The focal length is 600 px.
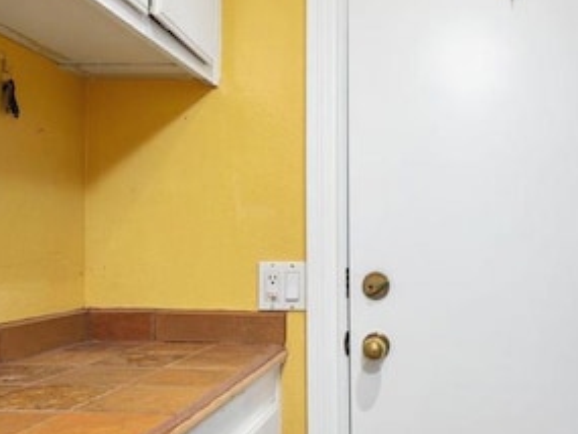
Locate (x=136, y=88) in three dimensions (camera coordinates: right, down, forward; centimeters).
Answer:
(-34, -30, 157)

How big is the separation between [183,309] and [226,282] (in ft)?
0.39

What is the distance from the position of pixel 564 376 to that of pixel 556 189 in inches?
16.9

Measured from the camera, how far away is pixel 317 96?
141 centimetres

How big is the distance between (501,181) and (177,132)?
0.78 meters

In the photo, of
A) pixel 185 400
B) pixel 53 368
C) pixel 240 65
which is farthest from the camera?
pixel 240 65

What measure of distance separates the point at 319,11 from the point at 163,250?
26.6 inches

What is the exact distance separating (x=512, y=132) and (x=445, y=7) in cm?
33

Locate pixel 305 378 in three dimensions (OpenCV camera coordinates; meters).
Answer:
(0.05, 0.38, 1.40)

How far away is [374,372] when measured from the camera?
53.4 inches

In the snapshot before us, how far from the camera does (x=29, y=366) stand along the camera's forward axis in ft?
4.19

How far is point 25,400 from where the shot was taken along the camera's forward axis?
1.00 m

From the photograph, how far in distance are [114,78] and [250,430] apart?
90 cm

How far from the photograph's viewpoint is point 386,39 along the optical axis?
1378 millimetres

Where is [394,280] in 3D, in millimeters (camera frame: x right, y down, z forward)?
(247, 148, 1351)

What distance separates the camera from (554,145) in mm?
1270

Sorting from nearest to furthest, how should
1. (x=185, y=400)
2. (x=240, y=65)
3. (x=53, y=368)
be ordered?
(x=185, y=400) → (x=53, y=368) → (x=240, y=65)

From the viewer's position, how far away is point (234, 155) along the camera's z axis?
1495mm

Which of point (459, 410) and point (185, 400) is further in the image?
point (459, 410)

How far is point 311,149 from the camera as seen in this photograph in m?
1.41

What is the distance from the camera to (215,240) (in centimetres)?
150

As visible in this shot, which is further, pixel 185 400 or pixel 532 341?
pixel 532 341
